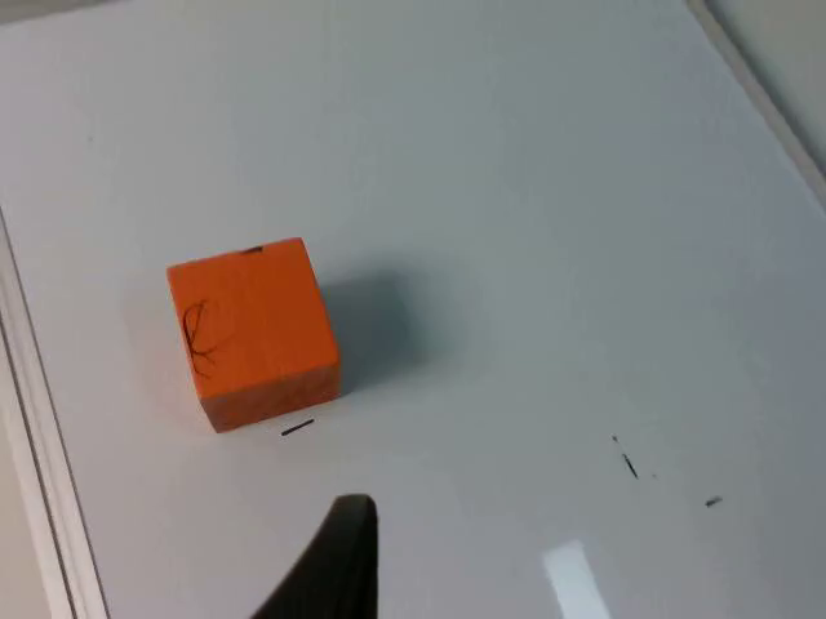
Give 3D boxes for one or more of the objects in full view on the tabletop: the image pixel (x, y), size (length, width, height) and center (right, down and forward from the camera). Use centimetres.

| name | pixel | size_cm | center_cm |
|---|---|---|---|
| orange cube | [258, 337] | [5.2, 5.0, 5.3] | [-6.0, 1.3, 30.2] |

